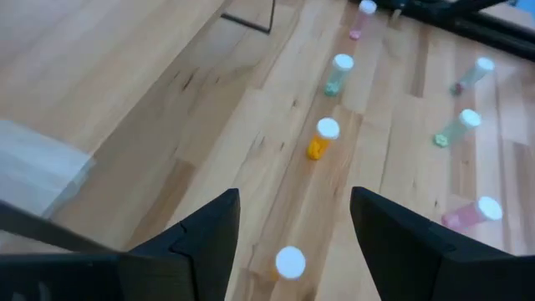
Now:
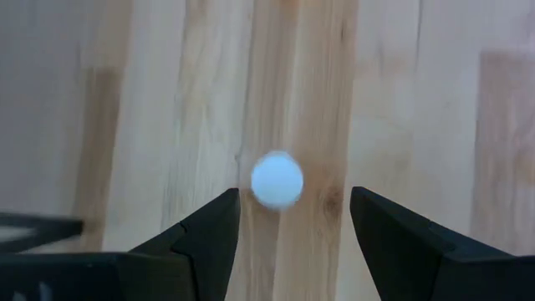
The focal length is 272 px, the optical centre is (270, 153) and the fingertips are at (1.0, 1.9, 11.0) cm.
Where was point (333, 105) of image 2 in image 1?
[322, 234]
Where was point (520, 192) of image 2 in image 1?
out of view
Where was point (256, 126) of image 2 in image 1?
[272, 231]
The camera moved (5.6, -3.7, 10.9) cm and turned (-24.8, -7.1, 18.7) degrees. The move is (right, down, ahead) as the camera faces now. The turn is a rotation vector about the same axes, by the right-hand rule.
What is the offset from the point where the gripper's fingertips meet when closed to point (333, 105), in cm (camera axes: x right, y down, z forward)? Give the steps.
Same point in image 1: (322, 234)
Lens distortion: small
Corrected for the turn = (322, 234) rotated by (24.8, 7.1, -18.7) degrees = (361, 89)
Shift in x = 361 − 333 = 28 px
Pixels from centre = 361 − 270 = 91 px
Depth = (focal length × move right − pixels from centre × move ahead) / shift = (272 × 5.6 − 91 × 10.9) / 28 = (1523.2 − 991.9) / 28 = 531.3 / 28 = 19.0 cm
Right of the camera = (x − centre x) × depth / focal length = (333 − 270) × 19.0 / 272 = 4.4 cm
Down from the camera = (y − centre y) × depth / focal length = (105 − 153) × 19.0 / 272 = -3.4 cm
From the fingertips = (right, down, depth) − fingertips = (4.4, -3.4, 19.0) − (1.0, 1.9, 11.0) = (3.4, -5.3, 8.0) cm
Between the fingers? no
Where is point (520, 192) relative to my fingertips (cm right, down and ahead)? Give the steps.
Same point in image 1: out of view, so can't triangulate
Depth by eye ≈ 18.4 cm
Right of the camera ≈ 17.2 cm
Down from the camera ≈ 2.7 cm
From the fingertips = (right, down, depth) − fingertips = (17.2, 2.7, 18.4) − (1.0, 1.9, 11.0) = (16.2, 0.8, 7.4) cm
Between the fingers? no
